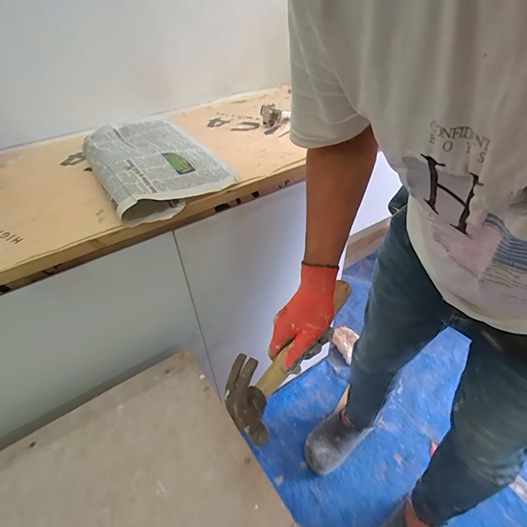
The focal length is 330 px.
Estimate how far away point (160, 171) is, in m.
0.518
